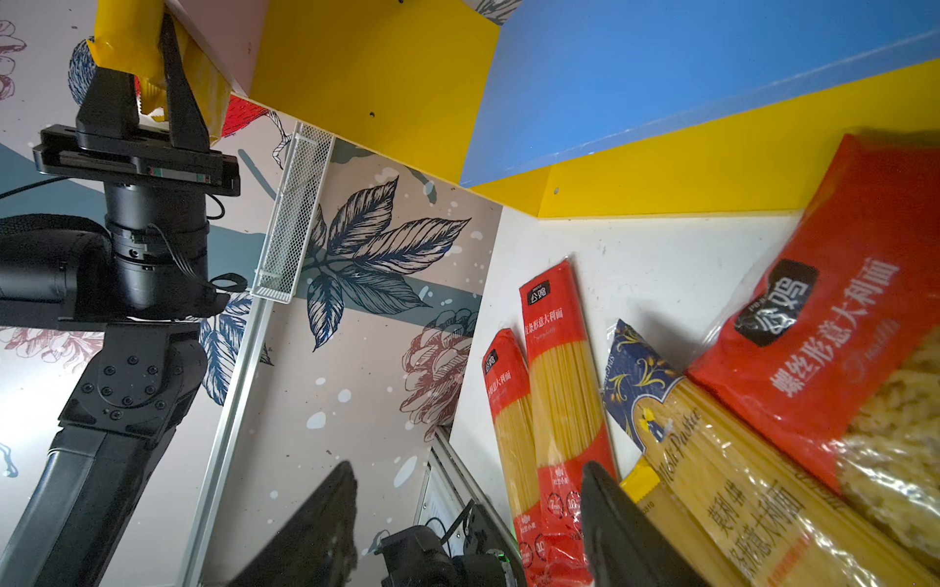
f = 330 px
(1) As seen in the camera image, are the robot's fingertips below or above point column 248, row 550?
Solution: Above.
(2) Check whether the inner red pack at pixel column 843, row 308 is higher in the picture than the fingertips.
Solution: Yes.
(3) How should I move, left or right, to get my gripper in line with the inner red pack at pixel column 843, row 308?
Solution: Right.
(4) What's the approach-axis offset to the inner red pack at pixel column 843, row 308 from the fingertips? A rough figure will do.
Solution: 8 centimetres.
